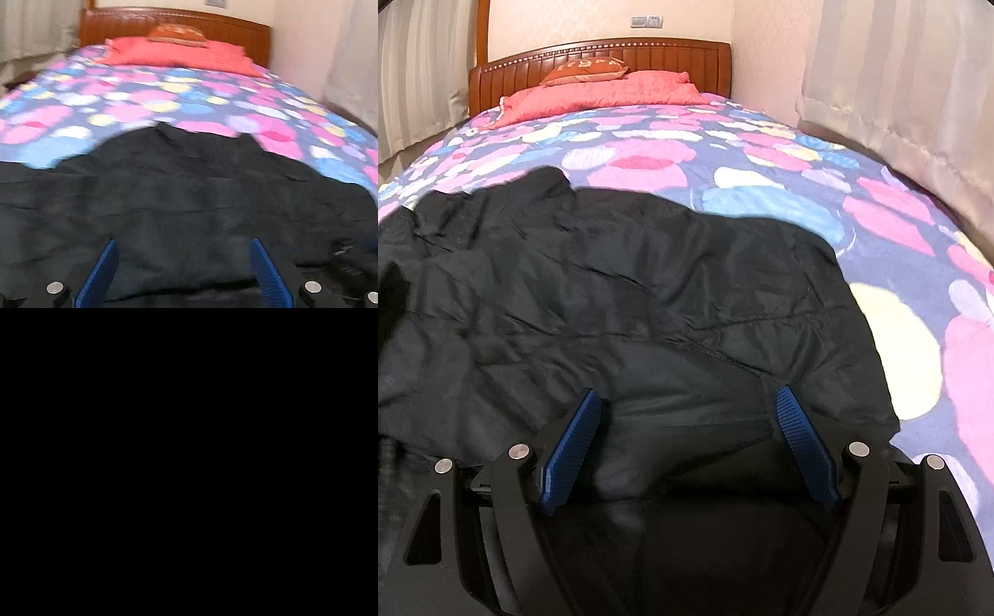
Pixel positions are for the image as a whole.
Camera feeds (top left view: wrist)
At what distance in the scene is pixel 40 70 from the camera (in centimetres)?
150.8

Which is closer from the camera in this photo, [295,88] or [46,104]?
[46,104]

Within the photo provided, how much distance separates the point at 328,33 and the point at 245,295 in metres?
1.29

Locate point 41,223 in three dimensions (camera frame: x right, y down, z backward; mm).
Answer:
(-152, 67, -193)

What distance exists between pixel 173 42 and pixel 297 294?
1.39m

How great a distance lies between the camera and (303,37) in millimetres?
1198

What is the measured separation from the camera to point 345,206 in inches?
12.26

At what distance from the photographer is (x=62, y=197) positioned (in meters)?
0.24

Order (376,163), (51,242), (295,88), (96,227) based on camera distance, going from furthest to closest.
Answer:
(295,88) → (376,163) → (96,227) → (51,242)

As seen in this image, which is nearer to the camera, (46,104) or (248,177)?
(248,177)

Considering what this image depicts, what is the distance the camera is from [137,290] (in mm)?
164

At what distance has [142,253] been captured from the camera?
202 millimetres

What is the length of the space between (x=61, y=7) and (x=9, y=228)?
1806mm

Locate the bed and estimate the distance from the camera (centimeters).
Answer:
(42,127), 45.5 centimeters

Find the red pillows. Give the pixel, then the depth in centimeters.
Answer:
(178, 52), 123.2 centimeters

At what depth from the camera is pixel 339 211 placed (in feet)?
0.99

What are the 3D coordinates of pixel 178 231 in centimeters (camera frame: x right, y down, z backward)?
(-1.1, 8.2, -23.7)

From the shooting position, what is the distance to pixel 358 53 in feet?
2.34

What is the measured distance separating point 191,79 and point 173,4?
101.4 cm
